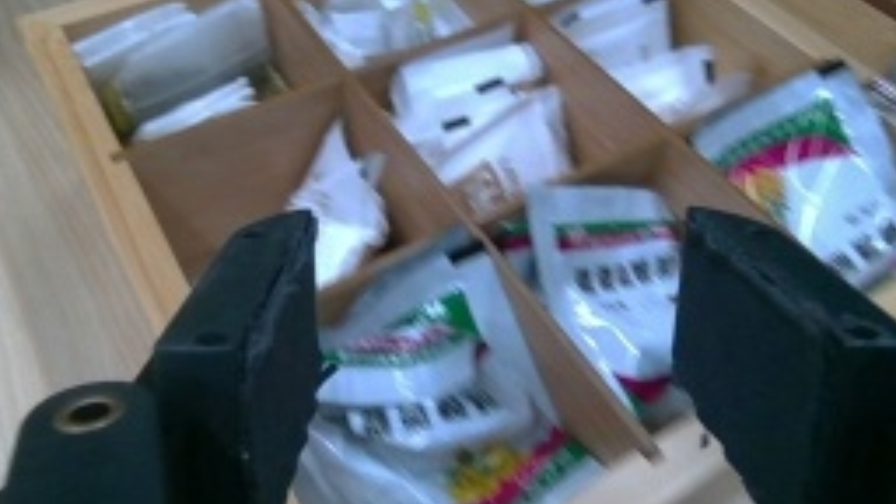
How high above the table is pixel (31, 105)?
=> approx. 0.0 centimeters
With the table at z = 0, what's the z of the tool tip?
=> approx. 13.9 centimeters
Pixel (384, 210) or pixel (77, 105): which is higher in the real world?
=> pixel (77, 105)
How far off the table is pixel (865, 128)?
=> approx. 6.8 centimeters
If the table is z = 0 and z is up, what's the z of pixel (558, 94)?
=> approx. 5.8 centimeters
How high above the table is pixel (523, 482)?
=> approx. 5.4 centimeters
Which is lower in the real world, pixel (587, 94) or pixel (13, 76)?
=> pixel (13, 76)
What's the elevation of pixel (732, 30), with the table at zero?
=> approx. 6.5 centimeters
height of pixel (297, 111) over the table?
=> approx. 6.9 centimeters
